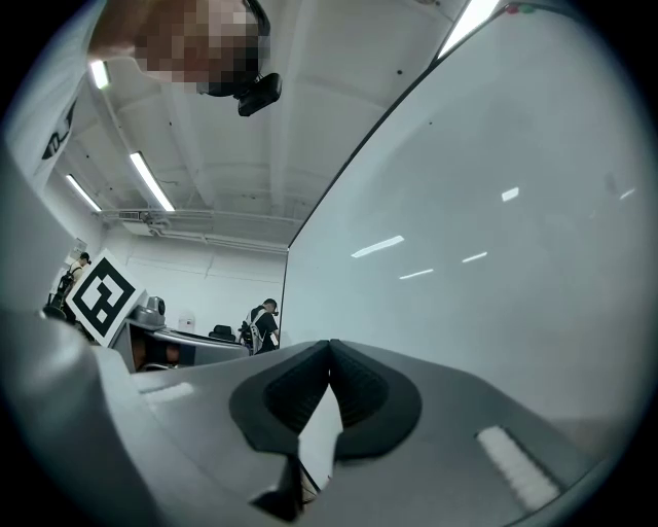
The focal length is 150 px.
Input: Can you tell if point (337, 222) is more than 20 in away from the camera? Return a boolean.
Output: False
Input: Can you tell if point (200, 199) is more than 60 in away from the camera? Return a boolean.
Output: True
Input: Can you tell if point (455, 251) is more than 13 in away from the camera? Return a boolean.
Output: False
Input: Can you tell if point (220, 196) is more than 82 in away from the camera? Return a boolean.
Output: True
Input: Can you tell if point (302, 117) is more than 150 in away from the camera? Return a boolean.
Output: False
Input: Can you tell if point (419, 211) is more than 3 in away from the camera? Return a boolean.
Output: True
